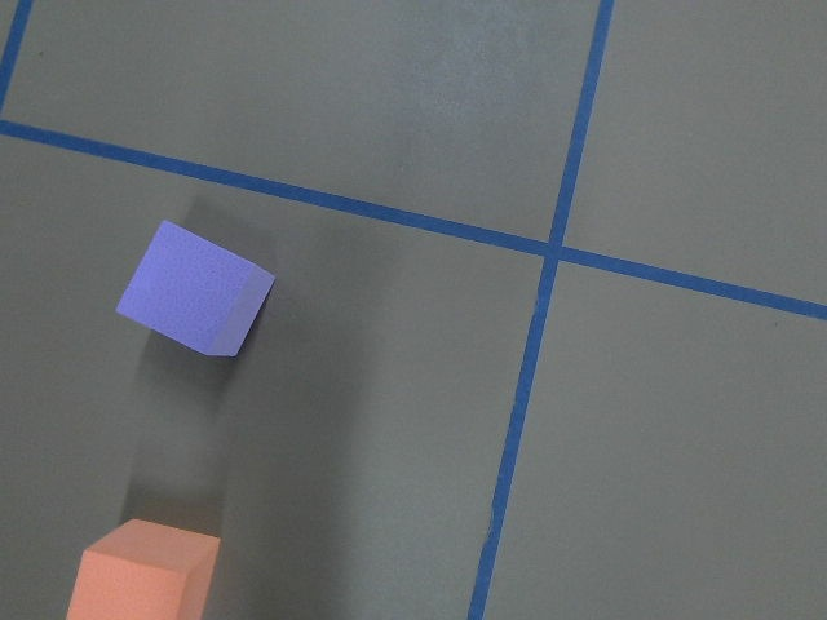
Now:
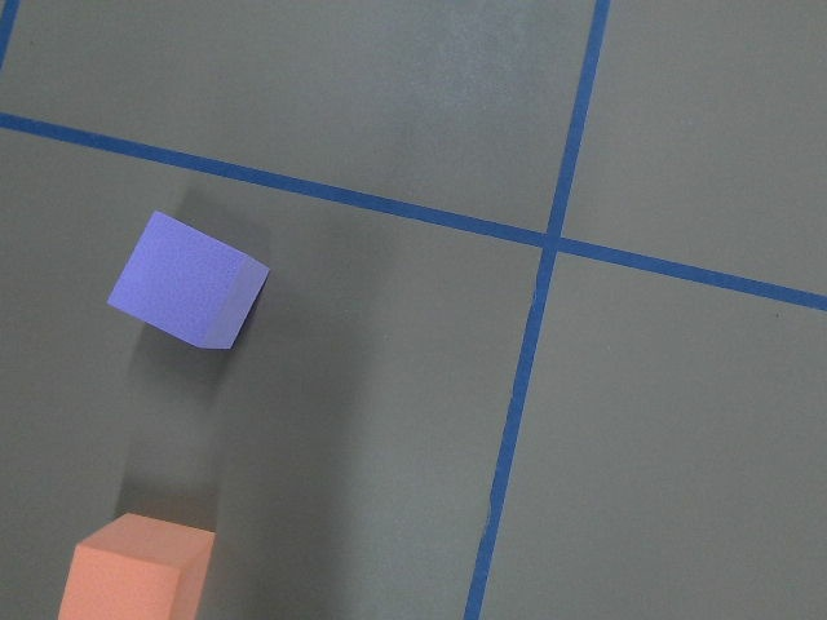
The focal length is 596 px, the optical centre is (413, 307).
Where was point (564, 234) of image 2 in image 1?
[565, 243]
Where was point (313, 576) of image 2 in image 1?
[317, 582]
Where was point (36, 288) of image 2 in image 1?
[45, 296]
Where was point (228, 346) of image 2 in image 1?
[233, 354]
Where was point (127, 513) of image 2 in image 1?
[133, 519]
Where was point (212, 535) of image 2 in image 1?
[217, 540]
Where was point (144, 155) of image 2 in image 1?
[151, 165]
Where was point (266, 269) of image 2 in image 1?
[272, 277]
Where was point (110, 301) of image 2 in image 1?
[119, 309]
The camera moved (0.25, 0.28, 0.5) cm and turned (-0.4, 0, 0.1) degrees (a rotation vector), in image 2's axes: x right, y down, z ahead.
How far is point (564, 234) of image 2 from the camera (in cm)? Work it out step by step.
Same point in image 1: (565, 243)
Lens distortion: small
Corrected for the turn = (565, 243) rotated by (0.4, 0, -0.1) degrees = (565, 239)
Parallax in y = 239 - 234 = 5 px, too small to triangulate
Estimated depth ≈ 41.6 cm
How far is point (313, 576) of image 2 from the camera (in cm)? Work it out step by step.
Same point in image 1: (317, 582)
Lens distortion: small
Corrected for the turn = (317, 582) rotated by (0.4, 0, -0.1) degrees = (318, 577)
Parallax in x = 318 - 313 = 5 px, too small to triangulate
Estimated depth ≈ 39.9 cm
